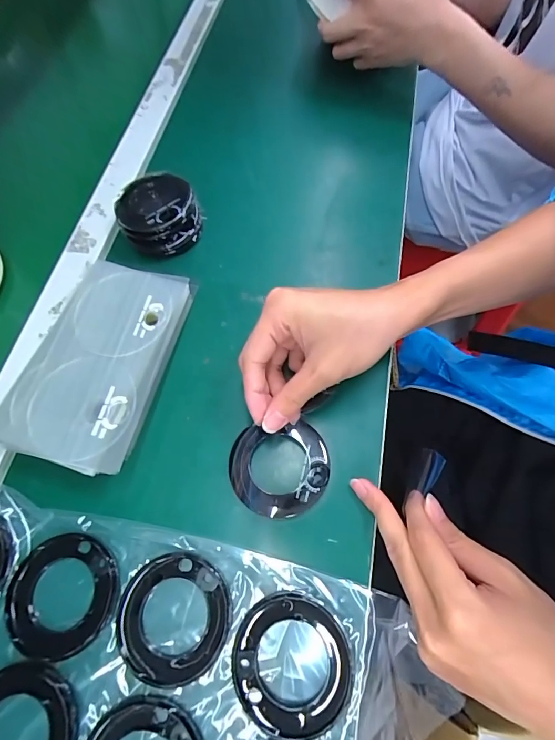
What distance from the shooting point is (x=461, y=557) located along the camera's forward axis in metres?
0.252

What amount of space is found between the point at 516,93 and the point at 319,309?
36.9 centimetres

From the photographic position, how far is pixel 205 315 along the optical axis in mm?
373

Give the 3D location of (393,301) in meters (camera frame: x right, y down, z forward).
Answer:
(0.083, -0.049, 0.277)

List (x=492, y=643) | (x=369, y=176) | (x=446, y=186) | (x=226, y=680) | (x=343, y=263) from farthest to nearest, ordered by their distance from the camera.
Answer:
(x=446, y=186), (x=369, y=176), (x=343, y=263), (x=226, y=680), (x=492, y=643)

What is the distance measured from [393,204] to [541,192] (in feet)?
0.924

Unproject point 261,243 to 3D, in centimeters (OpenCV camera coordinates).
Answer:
(-1.6, -12.8, 39.4)

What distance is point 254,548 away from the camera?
28.5cm

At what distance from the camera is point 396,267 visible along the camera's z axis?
0.379 m

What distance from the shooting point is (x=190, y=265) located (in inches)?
15.46

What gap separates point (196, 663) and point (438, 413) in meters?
0.349

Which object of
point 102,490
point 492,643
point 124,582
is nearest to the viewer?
point 492,643

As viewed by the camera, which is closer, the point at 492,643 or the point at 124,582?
the point at 492,643

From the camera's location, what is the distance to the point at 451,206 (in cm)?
60.2

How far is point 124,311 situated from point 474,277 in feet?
0.935

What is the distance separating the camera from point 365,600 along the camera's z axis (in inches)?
10.49

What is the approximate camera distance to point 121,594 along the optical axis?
0.904 feet

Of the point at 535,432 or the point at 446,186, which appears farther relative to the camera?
the point at 446,186

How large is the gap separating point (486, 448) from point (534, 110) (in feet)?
1.233

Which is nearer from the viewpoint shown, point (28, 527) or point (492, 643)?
point (492, 643)

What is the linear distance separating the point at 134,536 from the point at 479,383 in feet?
1.278

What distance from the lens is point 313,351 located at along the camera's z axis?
278 millimetres

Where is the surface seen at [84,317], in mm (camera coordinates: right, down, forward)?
(-166, -45, 334)
